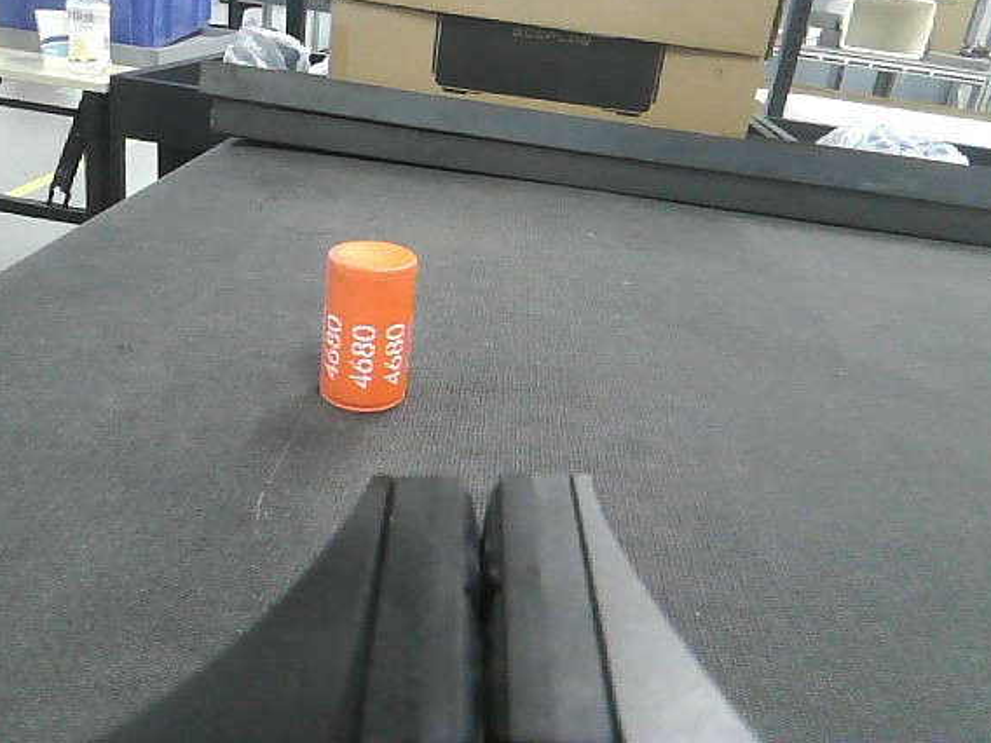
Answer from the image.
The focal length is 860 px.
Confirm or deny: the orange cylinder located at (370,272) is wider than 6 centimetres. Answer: no
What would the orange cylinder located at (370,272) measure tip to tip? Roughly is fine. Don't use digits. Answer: nine centimetres
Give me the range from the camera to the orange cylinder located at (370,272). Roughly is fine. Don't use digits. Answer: forty-one centimetres
